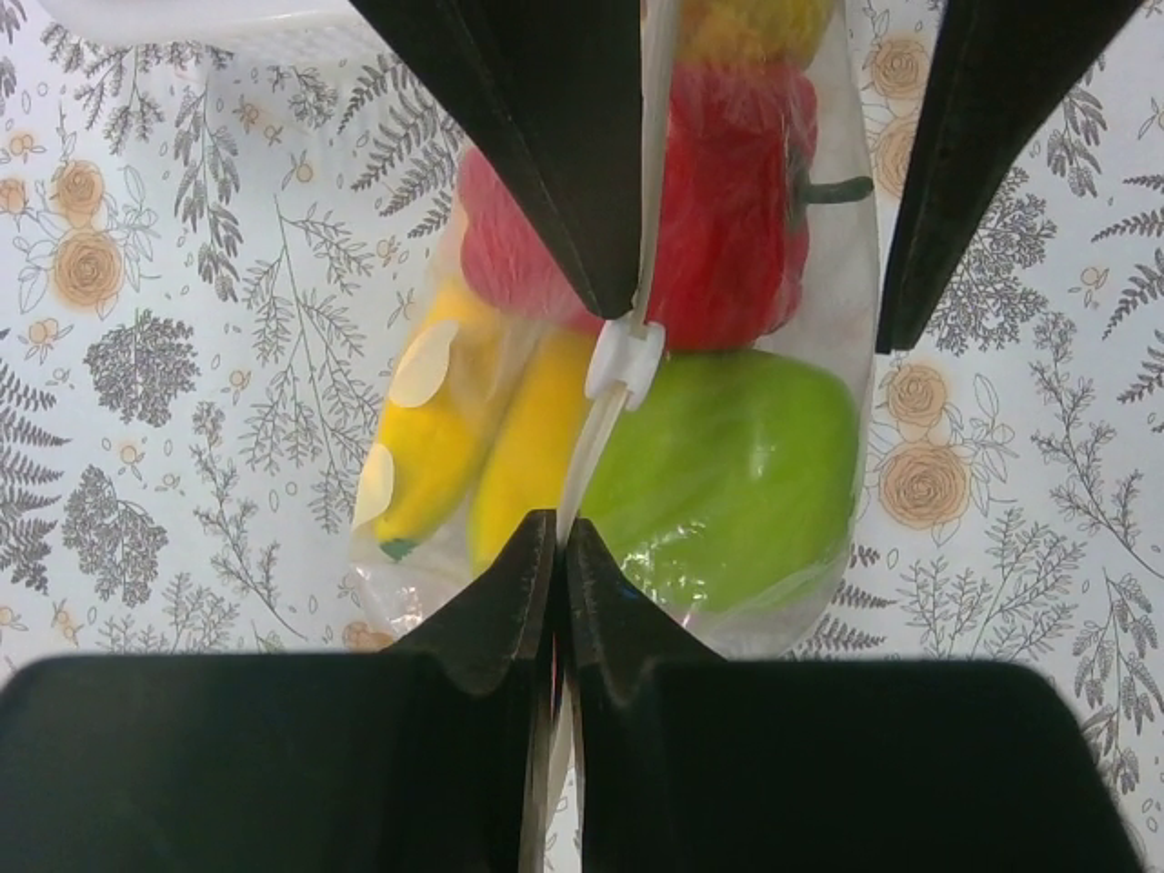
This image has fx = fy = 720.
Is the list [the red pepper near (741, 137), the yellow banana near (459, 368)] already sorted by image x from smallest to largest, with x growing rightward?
No.
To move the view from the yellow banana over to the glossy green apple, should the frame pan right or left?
Right.
